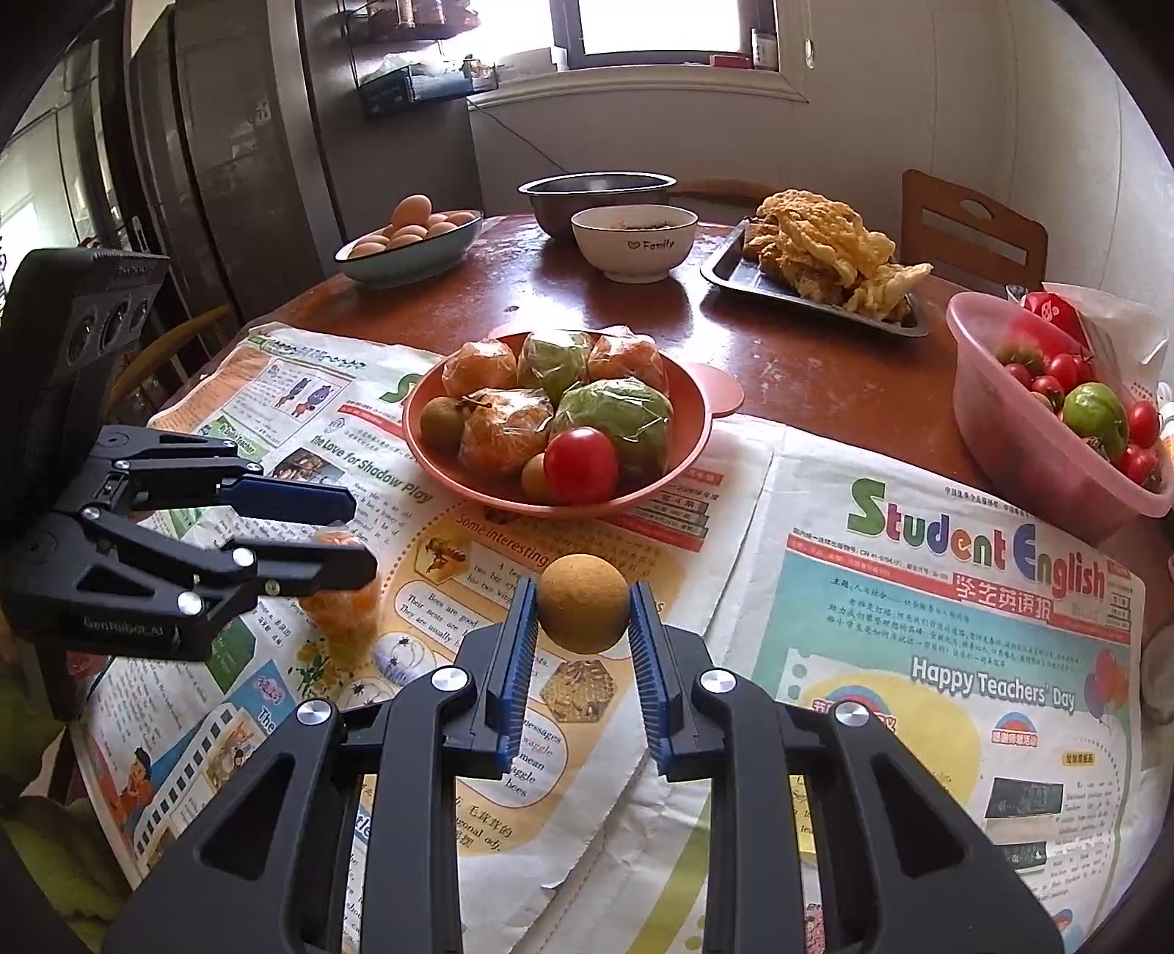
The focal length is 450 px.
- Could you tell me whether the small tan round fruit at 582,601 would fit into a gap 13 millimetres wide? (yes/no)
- no
